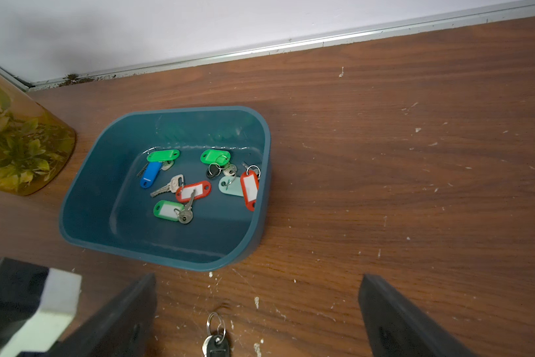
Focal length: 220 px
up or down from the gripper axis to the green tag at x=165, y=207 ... down
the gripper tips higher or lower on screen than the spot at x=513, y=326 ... higher
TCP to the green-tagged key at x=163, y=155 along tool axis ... 10 inches
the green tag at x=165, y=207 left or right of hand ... left
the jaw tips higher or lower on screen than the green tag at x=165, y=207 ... lower
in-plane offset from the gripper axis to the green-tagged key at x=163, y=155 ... left 5 inches; down 2 inches
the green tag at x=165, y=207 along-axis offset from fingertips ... 7 inches
